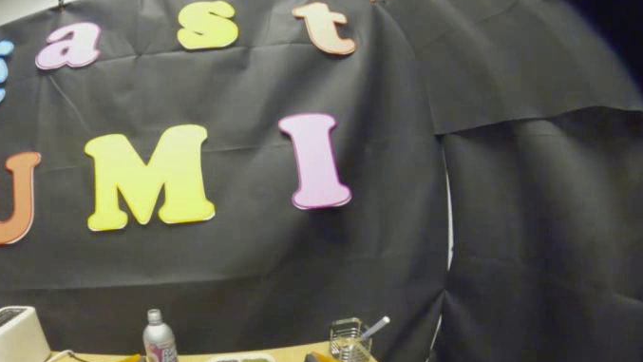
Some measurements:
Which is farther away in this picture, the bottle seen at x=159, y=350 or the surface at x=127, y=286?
The surface at x=127, y=286.
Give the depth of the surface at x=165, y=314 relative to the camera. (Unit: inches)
26.1 inches.
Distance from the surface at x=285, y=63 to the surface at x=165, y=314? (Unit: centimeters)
92.8 centimeters.
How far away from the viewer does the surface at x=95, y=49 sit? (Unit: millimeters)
718 millimeters.
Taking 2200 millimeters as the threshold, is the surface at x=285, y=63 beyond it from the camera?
No.
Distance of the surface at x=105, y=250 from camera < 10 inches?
No.
